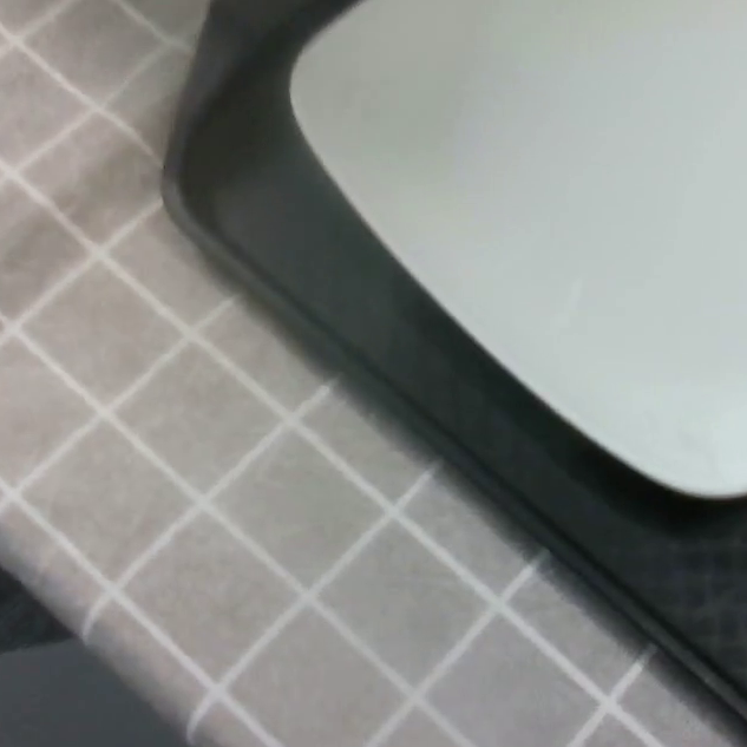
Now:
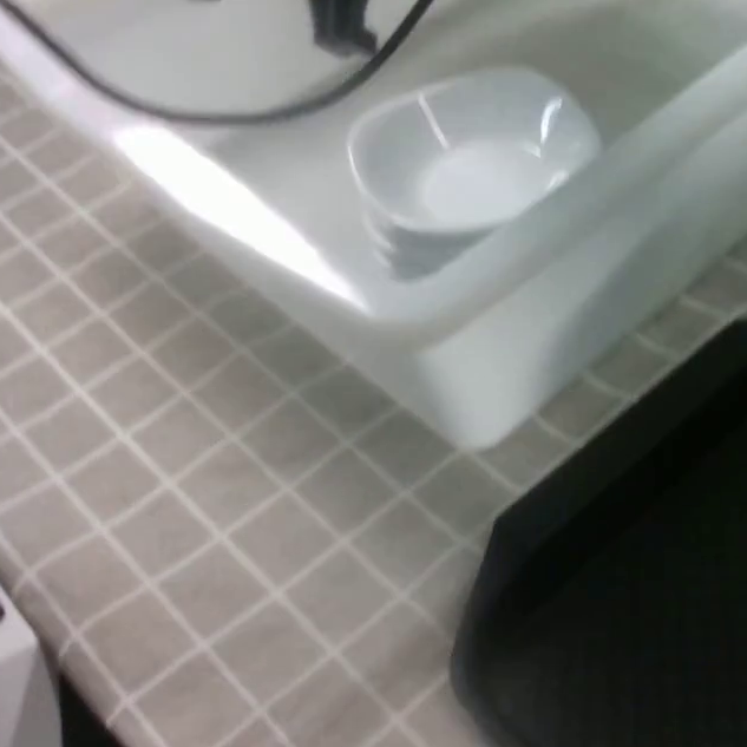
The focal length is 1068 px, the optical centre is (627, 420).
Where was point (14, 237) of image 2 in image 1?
out of view
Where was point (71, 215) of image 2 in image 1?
out of view
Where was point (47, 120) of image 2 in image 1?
out of view
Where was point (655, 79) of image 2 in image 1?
out of view
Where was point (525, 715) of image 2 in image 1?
[260, 246]
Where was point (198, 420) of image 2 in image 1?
out of view
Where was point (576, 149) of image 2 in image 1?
out of view
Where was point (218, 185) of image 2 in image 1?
out of view
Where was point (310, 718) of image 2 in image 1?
out of view
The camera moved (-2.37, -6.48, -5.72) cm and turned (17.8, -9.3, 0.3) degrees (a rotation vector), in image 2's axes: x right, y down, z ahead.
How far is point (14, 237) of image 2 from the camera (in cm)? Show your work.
Same point in image 1: out of view, so can't triangulate
Depth ~ 67.1 cm
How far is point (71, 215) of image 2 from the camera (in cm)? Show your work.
Same point in image 1: out of view, so can't triangulate
Depth ~ 68.0 cm
